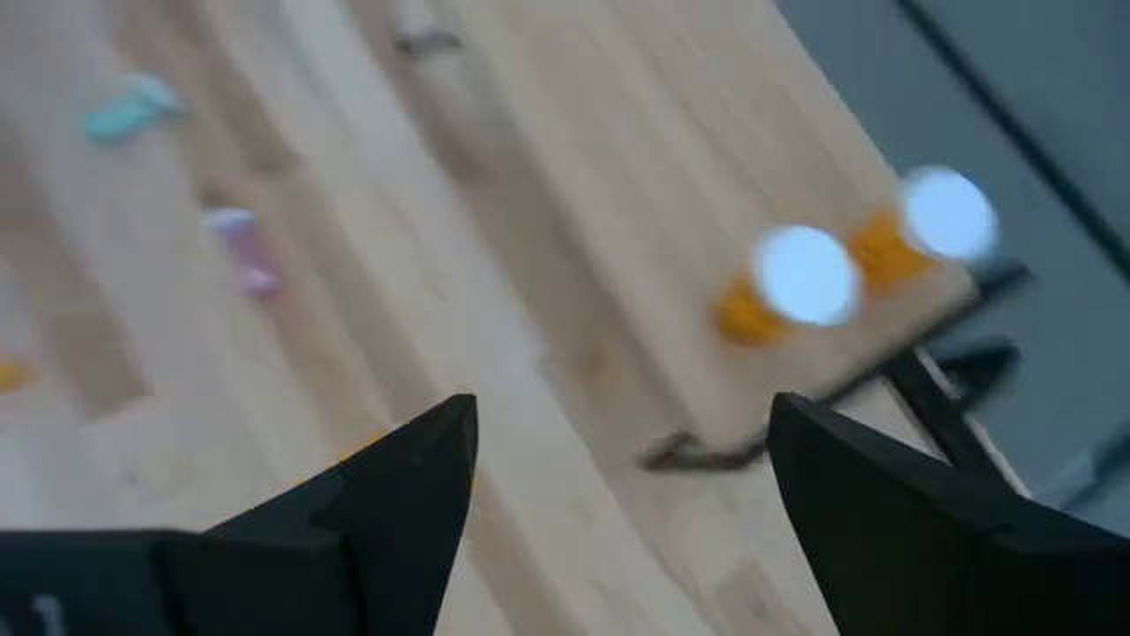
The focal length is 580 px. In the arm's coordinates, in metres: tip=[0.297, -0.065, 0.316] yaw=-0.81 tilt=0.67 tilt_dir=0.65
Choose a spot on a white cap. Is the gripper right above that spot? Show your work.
White cap: at (806, 272)
Going straight down, the gripper lands at: (548, 481)
Gap right in the picture ~ 0.102 m
Gap up in the picture ~ 0.081 m
Picture right, in the arm's axes = (cos(yaw), sin(yaw)) = (cos(-0.81), sin(-0.81)) = (0.689, -0.724)
Picture up, in the arm's axes = (-sin(yaw), cos(yaw)) = (0.724, 0.689)
Move = gap right * picture right + gap up * picture up = 0.102 * (0.689, -0.724) + 0.081 * (0.724, 0.689) = (0.129, -0.018) m
Target = tip + move = (0.297, -0.065) + (0.129, -0.018) = (0.426, -0.083) m
Length of the move = sqrt(0.129**2 + (-0.018)**2) = 0.130 m
Lined up (within 0.02 m)? 0.130 >= 0.02, so no
